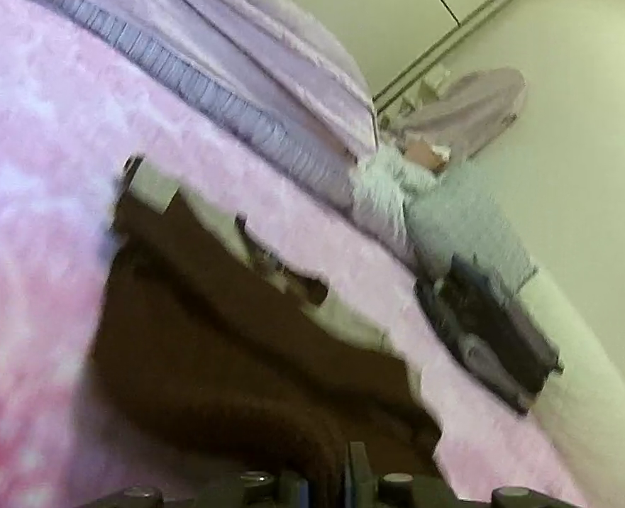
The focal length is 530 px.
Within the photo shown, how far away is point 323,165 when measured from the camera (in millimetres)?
1055

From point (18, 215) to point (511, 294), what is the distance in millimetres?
949

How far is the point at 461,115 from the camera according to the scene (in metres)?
2.159

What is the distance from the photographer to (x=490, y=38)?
234.8 cm

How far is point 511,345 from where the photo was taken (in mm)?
1053

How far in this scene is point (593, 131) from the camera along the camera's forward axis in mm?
1749

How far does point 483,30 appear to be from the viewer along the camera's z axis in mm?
2405

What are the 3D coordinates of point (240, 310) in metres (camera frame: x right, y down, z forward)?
(-0.055, 0.042, 0.398)

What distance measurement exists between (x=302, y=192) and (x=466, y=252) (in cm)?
48.9

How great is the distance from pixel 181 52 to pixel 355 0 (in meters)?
1.744

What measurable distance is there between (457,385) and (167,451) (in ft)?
2.490

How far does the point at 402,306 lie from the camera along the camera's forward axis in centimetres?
101.9

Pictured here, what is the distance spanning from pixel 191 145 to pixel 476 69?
194.6 centimetres

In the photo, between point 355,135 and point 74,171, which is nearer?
point 74,171

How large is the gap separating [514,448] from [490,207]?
728mm

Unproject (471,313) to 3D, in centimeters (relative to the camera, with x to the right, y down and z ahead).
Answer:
(33.4, 12.1, 106.9)

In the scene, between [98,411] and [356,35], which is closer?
[98,411]

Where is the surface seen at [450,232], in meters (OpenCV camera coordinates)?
(0.344, -0.059, 1.290)

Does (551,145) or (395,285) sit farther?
(551,145)

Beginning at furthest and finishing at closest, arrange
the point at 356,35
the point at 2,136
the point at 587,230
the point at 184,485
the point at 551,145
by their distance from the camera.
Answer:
the point at 356,35 > the point at 551,145 > the point at 587,230 > the point at 2,136 > the point at 184,485

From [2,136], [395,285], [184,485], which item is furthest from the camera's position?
[395,285]

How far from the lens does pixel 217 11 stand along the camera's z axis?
0.812m

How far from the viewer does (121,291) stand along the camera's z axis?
33.5 cm
